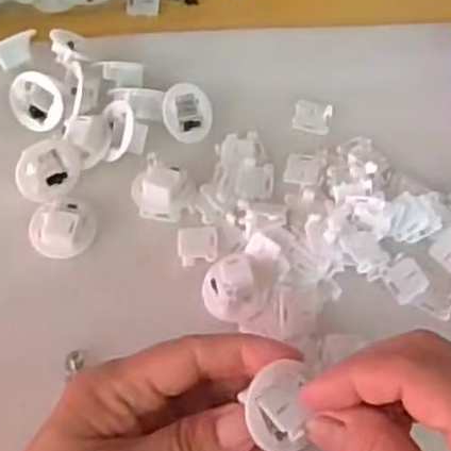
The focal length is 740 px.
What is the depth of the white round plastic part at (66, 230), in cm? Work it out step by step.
Edge pixels: (27, 230), (96, 230)
Actual span ≈ 3.5 cm
Span in the image = 96 - 27 = 69 px
Distance = focal length * actual span / span in the image = 740 * 3.5 / 69 = 37.5 cm
